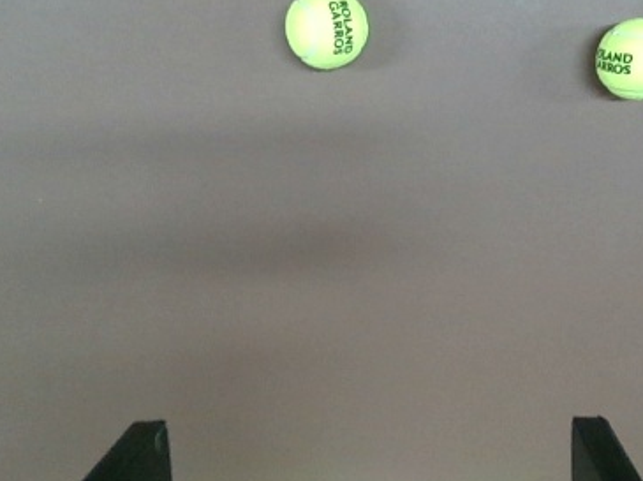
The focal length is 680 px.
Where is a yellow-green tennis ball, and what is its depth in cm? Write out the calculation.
Pixel: (328, 29)
Edges: (286, 28), (367, 28)
Size in pixels = 367 − 286 = 81 px
Actual size ≈ 6.7 cm
Distance = focal length × actual size ÷ size in pixels = 680 × 6.7 ÷ 81 = 56.2 cm
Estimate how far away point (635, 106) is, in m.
0.623
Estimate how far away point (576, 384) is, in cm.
68.9
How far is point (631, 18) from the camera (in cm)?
60.5
